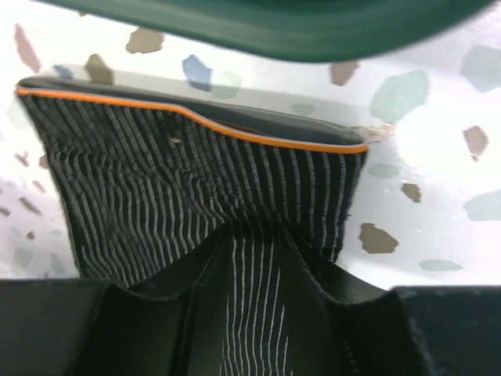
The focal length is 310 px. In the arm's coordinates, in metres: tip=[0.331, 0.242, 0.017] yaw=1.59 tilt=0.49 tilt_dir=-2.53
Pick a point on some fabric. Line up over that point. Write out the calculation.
Fabric: pixel (153, 176)
Where the gripper would land: (254, 229)
Offset right in the picture ≈ -0.052 m
Offset up in the picture ≈ 0.021 m
Picture right, in the arm's axes = (cos(yaw), sin(yaw)) = (cos(1.59), sin(1.59)) = (-0.019, 1.000)
Picture up, in the arm's axes = (-sin(yaw), cos(yaw)) = (-1.000, -0.019)
Move = offset right × picture right + offset up × picture up = -0.052 × (-0.019, 1.000) + 0.021 × (-1.000, -0.019) = (-0.020, -0.052) m
Target = tip + move = (0.331, 0.242) + (-0.020, -0.052) = (0.311, 0.190) m
Length of the move = √((-0.020)² + (-0.052)²) = 0.056 m
Lined up before moving (within 0.02 m)? 0.056 ≥ 0.02, so no
